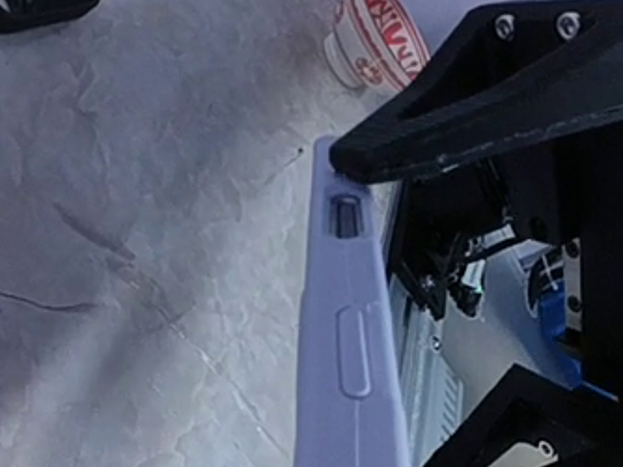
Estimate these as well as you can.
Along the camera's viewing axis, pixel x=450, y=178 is 529 mm out.
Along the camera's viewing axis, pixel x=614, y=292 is 175 mm out.
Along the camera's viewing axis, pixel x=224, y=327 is 297 mm out.
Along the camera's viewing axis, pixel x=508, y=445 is 188 mm out.
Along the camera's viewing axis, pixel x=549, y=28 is 143 mm out.
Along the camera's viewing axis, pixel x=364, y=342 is 80 mm out.
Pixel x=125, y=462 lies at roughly 221 mm from the camera.
